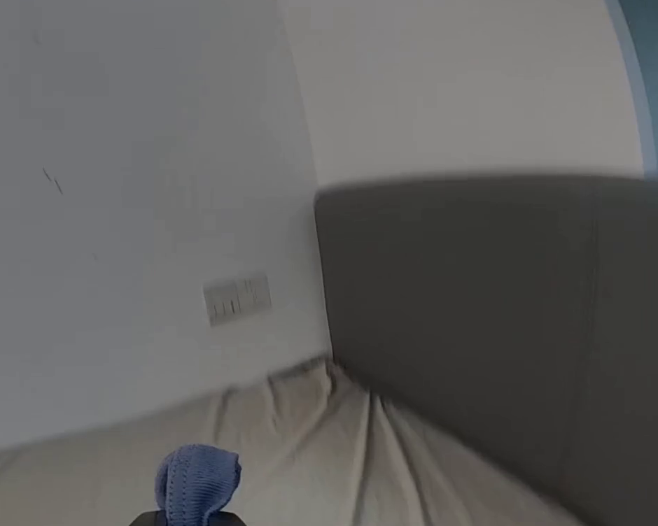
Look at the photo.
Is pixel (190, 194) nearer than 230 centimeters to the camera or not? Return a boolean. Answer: true
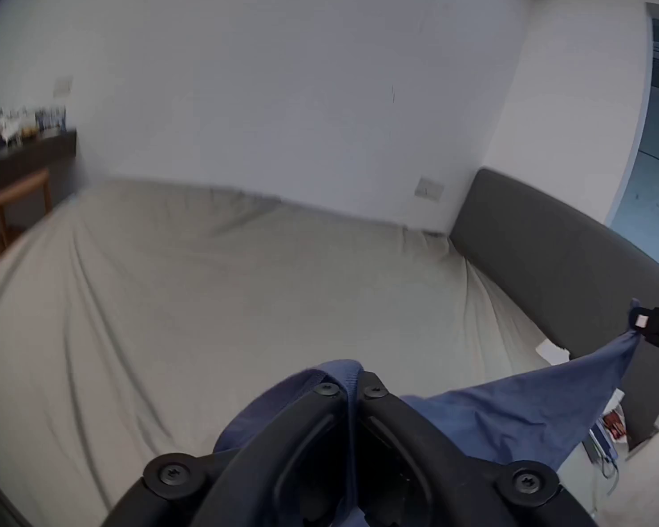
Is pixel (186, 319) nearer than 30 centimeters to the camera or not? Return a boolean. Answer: false
